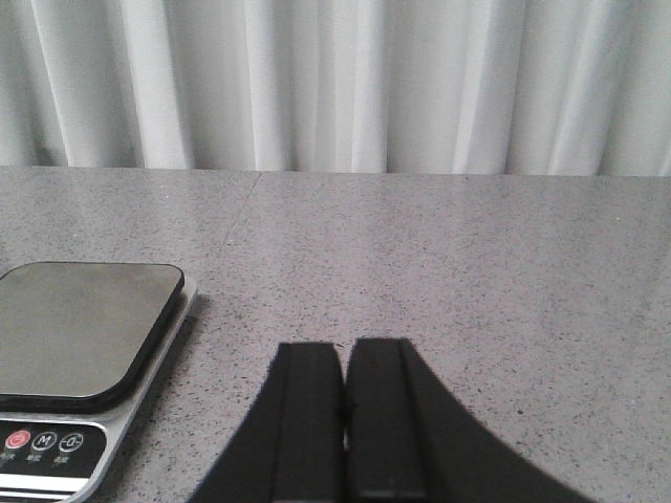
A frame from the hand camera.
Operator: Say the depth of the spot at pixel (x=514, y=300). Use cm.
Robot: The spot at pixel (x=514, y=300) appears at a camera distance of 43.0 centimeters.
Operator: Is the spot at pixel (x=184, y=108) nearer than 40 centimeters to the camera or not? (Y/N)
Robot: N
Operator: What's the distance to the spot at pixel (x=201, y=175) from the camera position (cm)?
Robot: The spot at pixel (x=201, y=175) lies at roughly 68.5 centimeters from the camera.
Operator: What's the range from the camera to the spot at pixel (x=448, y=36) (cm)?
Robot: In camera coordinates, the spot at pixel (x=448, y=36) has a depth of 63.2 centimeters.
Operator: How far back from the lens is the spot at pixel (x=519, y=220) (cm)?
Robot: The distance between the lens and the spot at pixel (x=519, y=220) is 56.3 centimeters.
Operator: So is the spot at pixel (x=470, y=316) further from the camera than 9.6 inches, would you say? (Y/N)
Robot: Y
